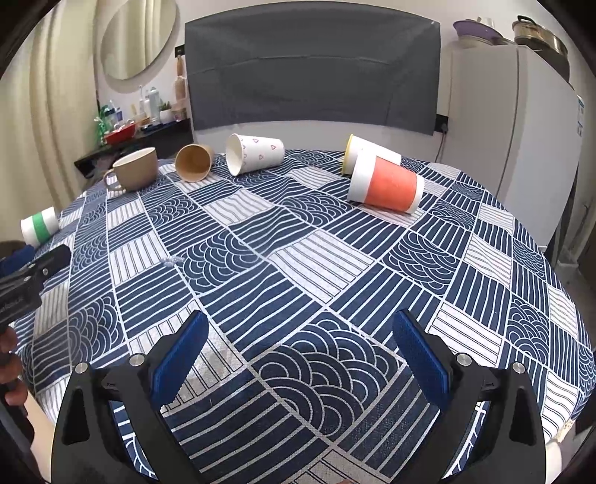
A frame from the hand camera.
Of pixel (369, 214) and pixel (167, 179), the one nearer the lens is pixel (369, 214).
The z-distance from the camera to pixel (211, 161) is 14.2 in.
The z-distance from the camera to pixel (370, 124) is 34.1 in.
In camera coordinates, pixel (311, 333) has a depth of 6.1 in.
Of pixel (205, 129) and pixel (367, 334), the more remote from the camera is pixel (205, 129).
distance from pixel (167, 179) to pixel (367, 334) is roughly 17.5 in
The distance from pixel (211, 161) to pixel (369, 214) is 10.9 in.
